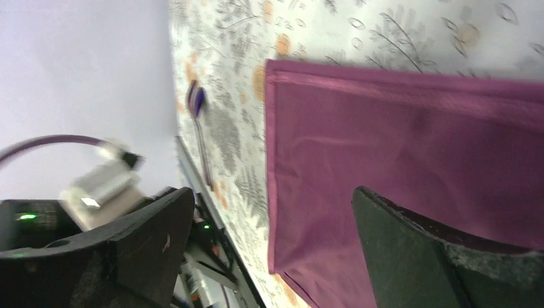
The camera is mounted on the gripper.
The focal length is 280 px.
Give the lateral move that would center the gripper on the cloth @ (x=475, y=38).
My estimate is 8.4 centimeters to the right.
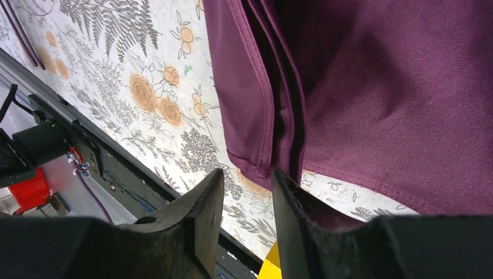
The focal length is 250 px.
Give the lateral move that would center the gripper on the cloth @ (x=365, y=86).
My estimate is 6.3 centimeters to the right.
